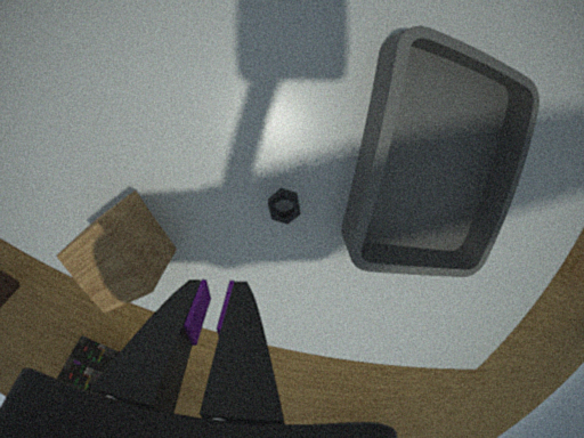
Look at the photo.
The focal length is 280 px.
[INFO] the nut alignment move from the tool axis: 1.2 inches right / 0.3 inches up
[INFO] tool tip to the nut along axis: 2.5 inches
[INFO] Hand cam up/down from the tool axis for the tray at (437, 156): up
[INFO] the block along-axis distance ahead of gripper: 0.5 inches
